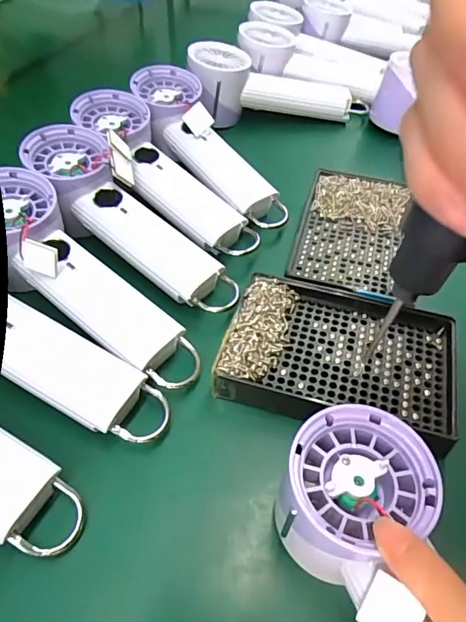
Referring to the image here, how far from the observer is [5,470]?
0.228 meters

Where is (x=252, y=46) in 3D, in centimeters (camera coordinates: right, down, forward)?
(2.1, -28.0, 49.2)

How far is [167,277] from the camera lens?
31.6 centimetres

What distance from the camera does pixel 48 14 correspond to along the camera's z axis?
1205 mm

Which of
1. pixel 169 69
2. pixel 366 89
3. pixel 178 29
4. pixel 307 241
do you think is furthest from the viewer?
pixel 178 29

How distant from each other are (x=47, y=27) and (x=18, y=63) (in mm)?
164

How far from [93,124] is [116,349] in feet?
0.697

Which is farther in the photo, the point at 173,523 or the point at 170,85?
the point at 170,85

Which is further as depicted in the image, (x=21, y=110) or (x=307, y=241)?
(x=21, y=110)

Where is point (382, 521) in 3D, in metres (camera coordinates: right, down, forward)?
(0.058, 0.081, 0.179)

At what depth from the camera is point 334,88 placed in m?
0.503

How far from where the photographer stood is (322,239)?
36.1 cm

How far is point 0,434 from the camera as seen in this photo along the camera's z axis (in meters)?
0.238

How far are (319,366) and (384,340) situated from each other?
0.156ft

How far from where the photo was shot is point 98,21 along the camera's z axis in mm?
1323

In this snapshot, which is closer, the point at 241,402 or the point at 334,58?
the point at 241,402

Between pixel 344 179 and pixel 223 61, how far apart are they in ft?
0.601

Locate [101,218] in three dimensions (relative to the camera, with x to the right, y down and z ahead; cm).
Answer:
(-9.3, -6.6, 33.1)

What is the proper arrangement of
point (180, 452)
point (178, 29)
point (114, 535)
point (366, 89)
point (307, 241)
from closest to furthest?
point (114, 535) < point (180, 452) < point (307, 241) < point (366, 89) < point (178, 29)

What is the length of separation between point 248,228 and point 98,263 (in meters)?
0.119

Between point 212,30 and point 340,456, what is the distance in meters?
1.993

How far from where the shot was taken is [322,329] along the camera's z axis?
30.1 centimetres

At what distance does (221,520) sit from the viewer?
0.241 meters
